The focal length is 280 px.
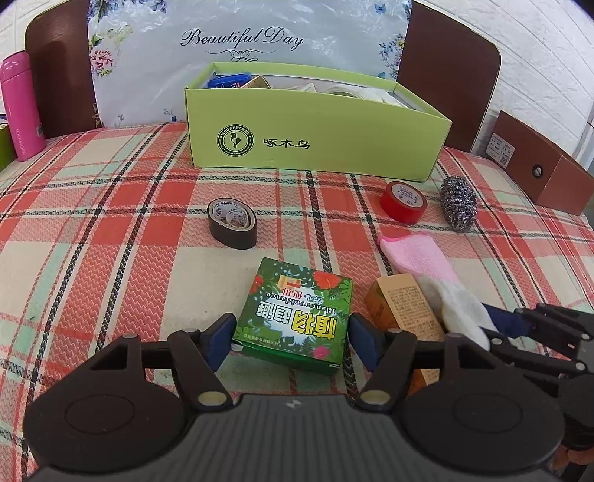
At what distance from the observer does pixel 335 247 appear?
0.217 meters

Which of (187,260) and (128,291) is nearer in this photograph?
(128,291)

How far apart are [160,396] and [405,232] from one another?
23.9 cm

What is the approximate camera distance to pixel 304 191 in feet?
0.849

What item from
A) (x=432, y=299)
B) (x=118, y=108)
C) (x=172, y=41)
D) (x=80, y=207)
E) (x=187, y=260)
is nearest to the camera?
(x=432, y=299)

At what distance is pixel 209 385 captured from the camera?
0.064m

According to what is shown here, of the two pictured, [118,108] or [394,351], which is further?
[118,108]

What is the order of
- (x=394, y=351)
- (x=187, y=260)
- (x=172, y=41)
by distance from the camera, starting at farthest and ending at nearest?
1. (x=172, y=41)
2. (x=187, y=260)
3. (x=394, y=351)

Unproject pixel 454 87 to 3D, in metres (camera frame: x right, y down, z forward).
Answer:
(0.281, -0.285, 0.356)

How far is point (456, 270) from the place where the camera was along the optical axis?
0.221 m

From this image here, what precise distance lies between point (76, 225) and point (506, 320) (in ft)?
1.197

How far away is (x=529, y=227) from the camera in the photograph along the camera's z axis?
298 mm

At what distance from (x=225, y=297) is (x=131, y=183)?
168mm

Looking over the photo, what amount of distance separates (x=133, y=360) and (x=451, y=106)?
54.0 cm

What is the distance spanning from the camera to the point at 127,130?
332mm

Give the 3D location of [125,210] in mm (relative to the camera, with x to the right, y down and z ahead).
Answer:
(-152, -37, 215)

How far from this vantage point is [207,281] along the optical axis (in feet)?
0.596

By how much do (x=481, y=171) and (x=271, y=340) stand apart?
446mm

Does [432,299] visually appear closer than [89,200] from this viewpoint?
Yes

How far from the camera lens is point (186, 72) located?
319 mm

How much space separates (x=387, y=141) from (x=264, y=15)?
0.248 m

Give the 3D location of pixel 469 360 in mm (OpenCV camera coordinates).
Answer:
(62, 39, 77)

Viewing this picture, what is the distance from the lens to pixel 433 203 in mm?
288
